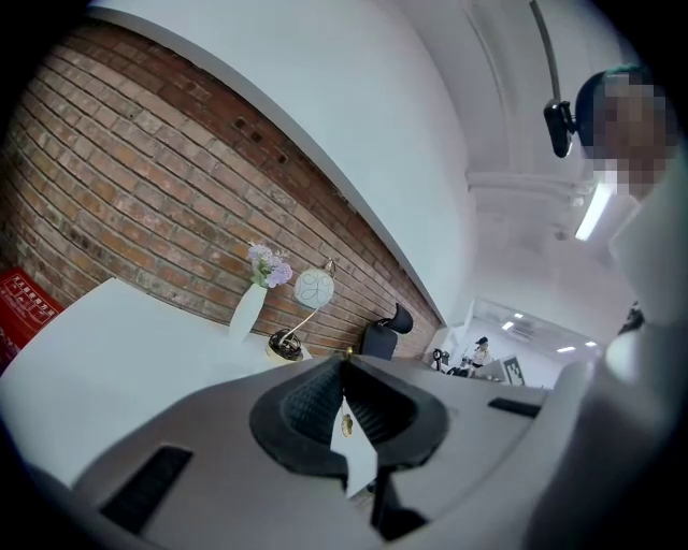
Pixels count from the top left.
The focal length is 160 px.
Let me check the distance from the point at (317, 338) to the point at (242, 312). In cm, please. Between the point at (317, 338) and the point at (242, 312), the distance is 47 cm.
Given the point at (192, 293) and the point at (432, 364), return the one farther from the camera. Measured from the camera, the farther of the point at (192, 293) and the point at (432, 364) is the point at (432, 364).
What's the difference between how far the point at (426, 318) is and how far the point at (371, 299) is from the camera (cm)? From the camera, the point at (426, 318) is more distant than the point at (371, 299) by 86 cm.
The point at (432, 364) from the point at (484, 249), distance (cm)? Going straight from the point at (432, 364) to the point at (484, 249) covers 236 cm.
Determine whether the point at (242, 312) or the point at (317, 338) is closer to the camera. Of the two, the point at (242, 312) and the point at (317, 338), the one nearest the camera is the point at (242, 312).
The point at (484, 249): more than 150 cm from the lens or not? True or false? true
